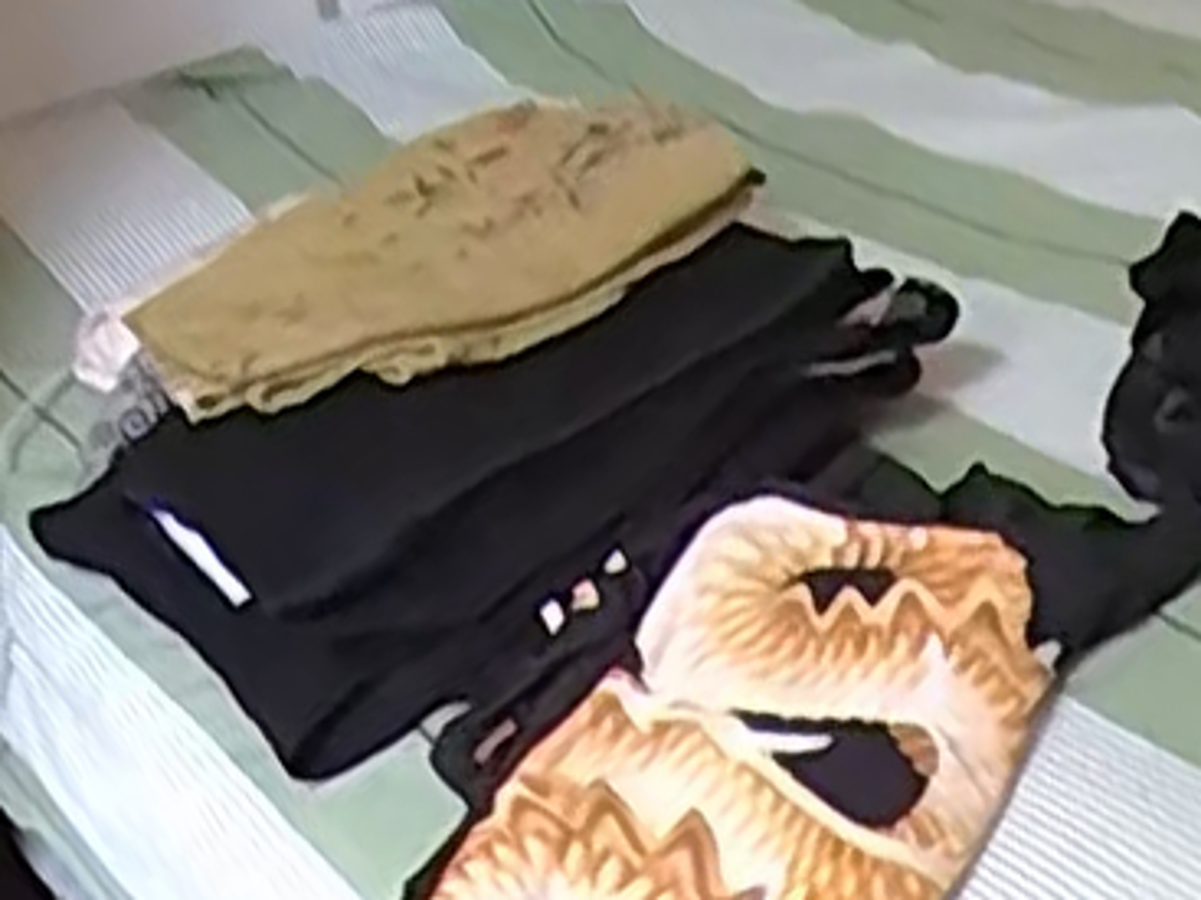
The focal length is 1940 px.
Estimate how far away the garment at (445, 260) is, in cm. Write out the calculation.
Edges: (165, 396), (717, 124)
True size: about 28.1 cm
Size in the image = sqrt((717 - 165)^2 + (396 - 124)^2) = 615 px
Depth = focal length * true size / size in the image = 1940 * 28.1 / 615 = 88.6 cm
